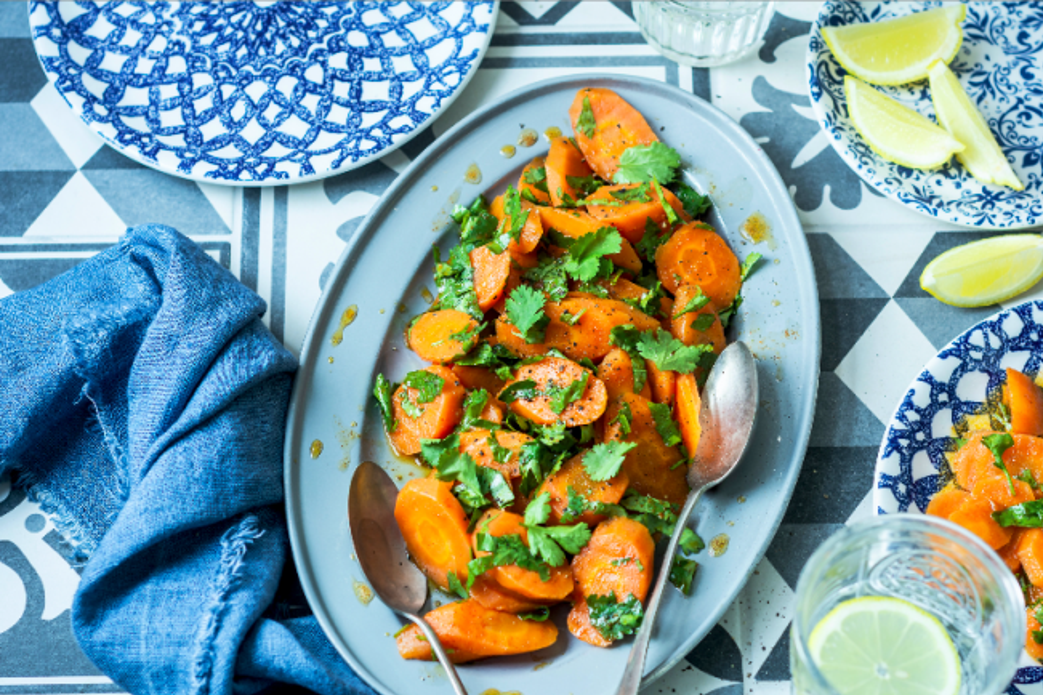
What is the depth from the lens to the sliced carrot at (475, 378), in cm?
91.4
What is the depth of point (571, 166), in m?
0.935
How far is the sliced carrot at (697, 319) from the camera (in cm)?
90.3
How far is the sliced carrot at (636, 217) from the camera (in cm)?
91.3
